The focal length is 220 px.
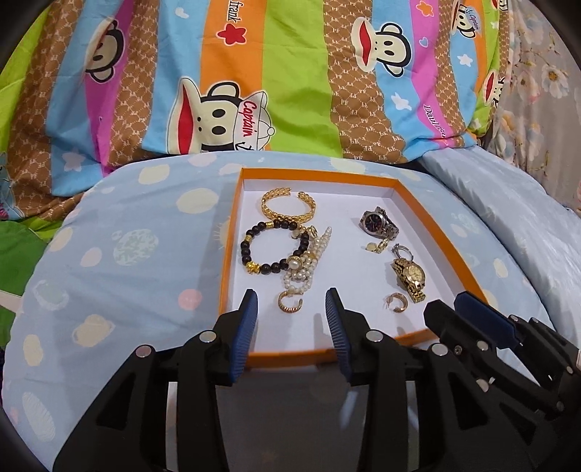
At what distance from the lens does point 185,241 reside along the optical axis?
0.195 meters

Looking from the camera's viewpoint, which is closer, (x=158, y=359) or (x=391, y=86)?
(x=158, y=359)

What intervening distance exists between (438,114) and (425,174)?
0.303 m

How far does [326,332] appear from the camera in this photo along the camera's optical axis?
14.4 centimetres

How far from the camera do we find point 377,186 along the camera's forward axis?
0.281 metres

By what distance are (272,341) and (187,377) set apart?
8.7cm

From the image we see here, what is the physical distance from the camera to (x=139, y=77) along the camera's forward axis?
0.328 metres

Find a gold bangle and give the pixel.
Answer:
(289, 209)

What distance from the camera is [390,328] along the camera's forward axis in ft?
0.482

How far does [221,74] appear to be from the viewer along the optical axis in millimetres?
348

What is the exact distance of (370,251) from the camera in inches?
8.29

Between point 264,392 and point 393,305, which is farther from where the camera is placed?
point 393,305

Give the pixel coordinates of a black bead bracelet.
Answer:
(271, 251)

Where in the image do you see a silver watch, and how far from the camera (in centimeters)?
(380, 222), 22.3 centimeters

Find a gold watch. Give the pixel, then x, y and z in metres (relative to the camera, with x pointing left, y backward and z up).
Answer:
[409, 274], at (-0.102, -0.171, -0.033)

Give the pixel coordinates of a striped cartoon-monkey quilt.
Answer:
[291, 73]

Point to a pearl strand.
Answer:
(305, 261)

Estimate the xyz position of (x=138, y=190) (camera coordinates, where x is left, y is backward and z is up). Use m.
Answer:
(0.208, -0.251, 0.062)

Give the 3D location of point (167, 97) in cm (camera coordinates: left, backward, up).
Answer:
(25.1, -34.2, 28.3)

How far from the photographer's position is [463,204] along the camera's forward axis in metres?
0.325

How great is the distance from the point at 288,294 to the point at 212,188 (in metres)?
0.174

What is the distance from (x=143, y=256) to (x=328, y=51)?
0.542 metres
